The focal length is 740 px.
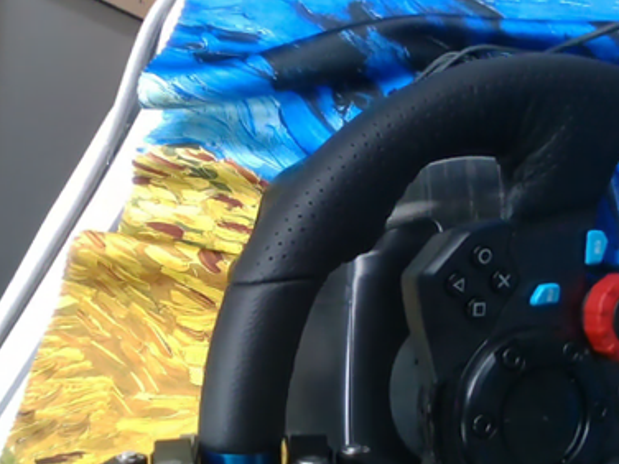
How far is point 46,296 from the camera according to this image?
1.985 ft

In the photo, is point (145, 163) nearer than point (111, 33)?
Yes

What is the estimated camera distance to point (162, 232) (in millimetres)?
558

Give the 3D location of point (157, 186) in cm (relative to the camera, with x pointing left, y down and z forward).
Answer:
(11.7, -3.5, 56.6)

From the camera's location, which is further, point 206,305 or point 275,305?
point 206,305

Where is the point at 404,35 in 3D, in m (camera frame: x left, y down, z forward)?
(-0.061, -0.128, 0.494)

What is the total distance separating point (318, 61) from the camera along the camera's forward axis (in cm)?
50.7

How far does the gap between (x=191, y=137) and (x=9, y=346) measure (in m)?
0.248

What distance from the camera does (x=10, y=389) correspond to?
0.623m

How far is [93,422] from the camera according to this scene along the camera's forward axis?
0.587m

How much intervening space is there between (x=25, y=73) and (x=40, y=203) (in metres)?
0.152

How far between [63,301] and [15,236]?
0.285 metres

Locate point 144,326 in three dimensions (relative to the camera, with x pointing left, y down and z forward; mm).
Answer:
(128, 74, 569)

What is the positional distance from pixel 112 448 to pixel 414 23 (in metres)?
0.389

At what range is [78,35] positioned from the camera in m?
0.914

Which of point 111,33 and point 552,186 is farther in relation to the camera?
point 111,33

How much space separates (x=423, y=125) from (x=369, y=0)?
30.7 centimetres

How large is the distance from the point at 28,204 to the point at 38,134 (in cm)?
8.6

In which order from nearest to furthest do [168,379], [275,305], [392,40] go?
[275,305] → [392,40] → [168,379]

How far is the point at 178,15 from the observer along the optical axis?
58.2 centimetres

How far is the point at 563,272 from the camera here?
256 mm

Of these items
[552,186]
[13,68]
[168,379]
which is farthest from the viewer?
[13,68]

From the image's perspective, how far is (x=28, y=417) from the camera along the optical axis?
24.06 inches
